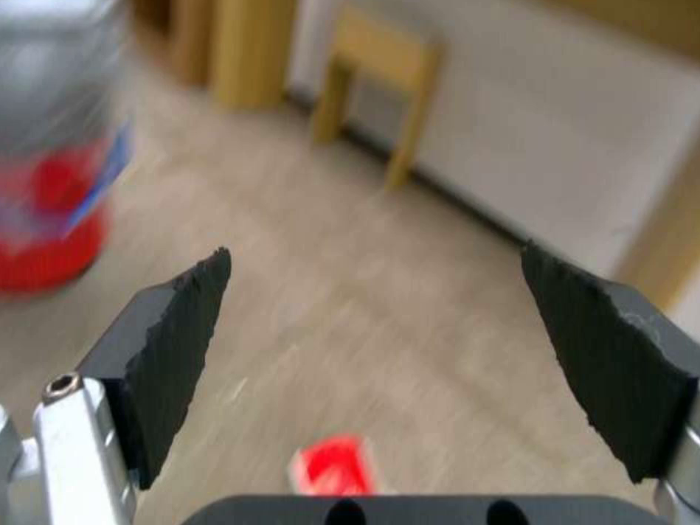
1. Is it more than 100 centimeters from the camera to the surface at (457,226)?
Yes.
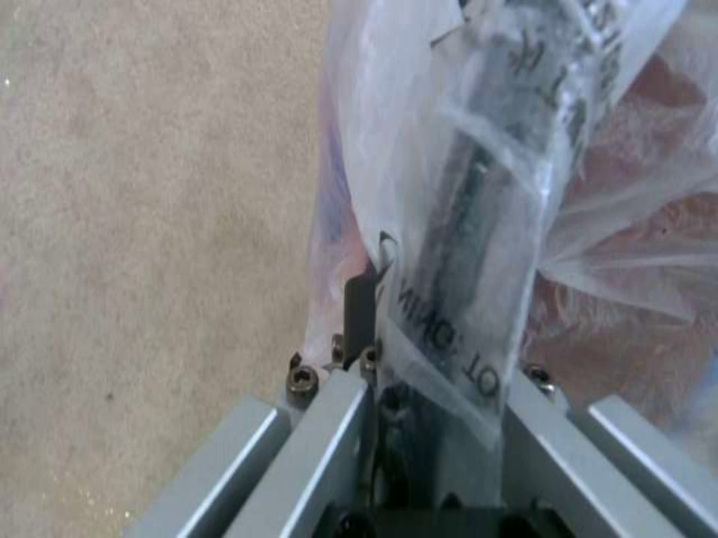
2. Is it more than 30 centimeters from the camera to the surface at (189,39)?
Yes.
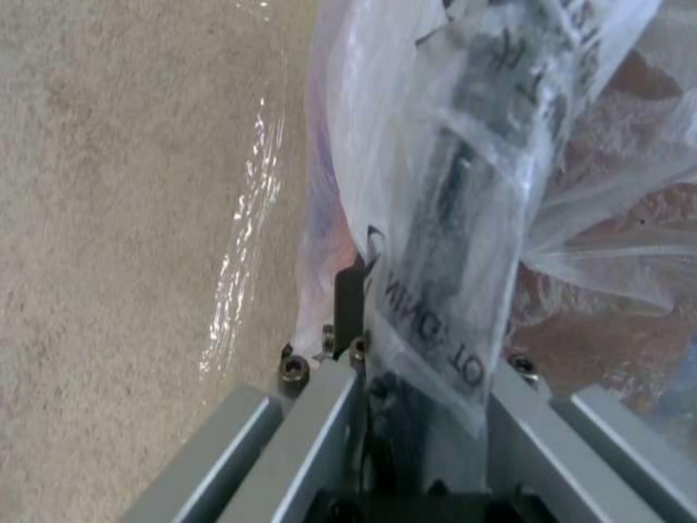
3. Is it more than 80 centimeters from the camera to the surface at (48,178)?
No.
